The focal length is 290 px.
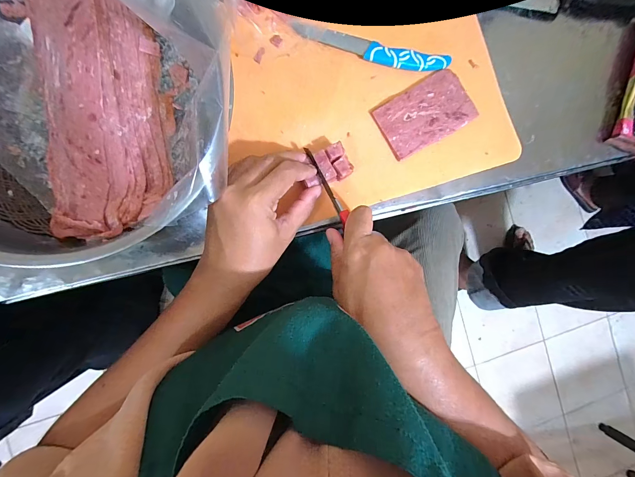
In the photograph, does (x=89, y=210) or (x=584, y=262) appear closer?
(x=89, y=210)

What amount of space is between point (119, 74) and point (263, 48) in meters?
0.137

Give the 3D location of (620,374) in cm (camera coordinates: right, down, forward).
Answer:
(122.9, 55.0, 119.2)

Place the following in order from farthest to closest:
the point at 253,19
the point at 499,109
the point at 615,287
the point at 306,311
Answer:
the point at 615,287
the point at 499,109
the point at 253,19
the point at 306,311

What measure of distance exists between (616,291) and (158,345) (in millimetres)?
796

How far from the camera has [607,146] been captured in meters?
0.359

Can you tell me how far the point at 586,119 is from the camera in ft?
1.200

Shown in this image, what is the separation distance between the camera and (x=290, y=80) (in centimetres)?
31.2

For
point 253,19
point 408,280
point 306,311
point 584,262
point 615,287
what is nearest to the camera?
point 306,311

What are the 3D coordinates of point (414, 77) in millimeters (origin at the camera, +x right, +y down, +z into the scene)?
(107, -179, 326)

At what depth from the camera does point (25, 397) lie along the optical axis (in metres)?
0.495

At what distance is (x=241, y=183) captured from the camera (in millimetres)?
243

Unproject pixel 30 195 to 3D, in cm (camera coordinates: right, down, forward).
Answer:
(-25.6, -3.9, 26.2)

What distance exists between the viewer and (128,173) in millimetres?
257

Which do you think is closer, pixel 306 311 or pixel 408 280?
pixel 306 311

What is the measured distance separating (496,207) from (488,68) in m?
0.903

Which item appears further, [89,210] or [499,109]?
[499,109]

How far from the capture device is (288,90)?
0.312m

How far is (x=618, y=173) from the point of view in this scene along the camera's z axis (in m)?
1.101

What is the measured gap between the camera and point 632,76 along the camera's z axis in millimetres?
352

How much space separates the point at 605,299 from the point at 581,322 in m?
0.740

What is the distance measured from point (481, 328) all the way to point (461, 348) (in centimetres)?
11.3

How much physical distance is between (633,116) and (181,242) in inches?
21.02
